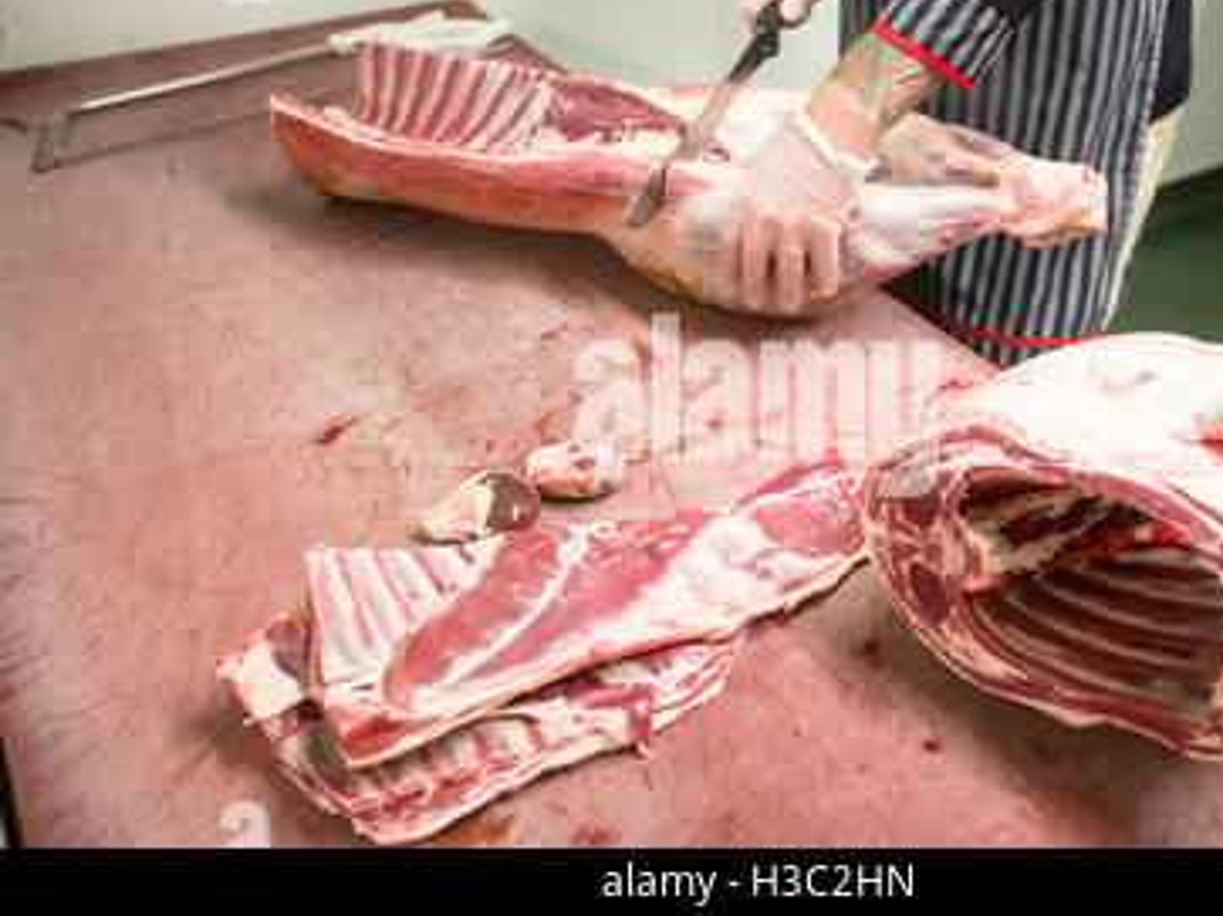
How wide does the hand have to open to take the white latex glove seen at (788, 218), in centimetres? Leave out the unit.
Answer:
9.9
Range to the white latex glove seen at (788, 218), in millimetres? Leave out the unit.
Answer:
1480
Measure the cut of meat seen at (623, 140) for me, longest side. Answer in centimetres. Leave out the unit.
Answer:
83.2
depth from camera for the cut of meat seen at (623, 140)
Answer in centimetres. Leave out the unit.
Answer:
171.5
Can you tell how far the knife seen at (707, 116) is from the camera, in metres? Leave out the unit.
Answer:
1.589
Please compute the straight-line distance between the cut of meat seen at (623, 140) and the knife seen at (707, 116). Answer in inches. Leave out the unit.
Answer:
6.1
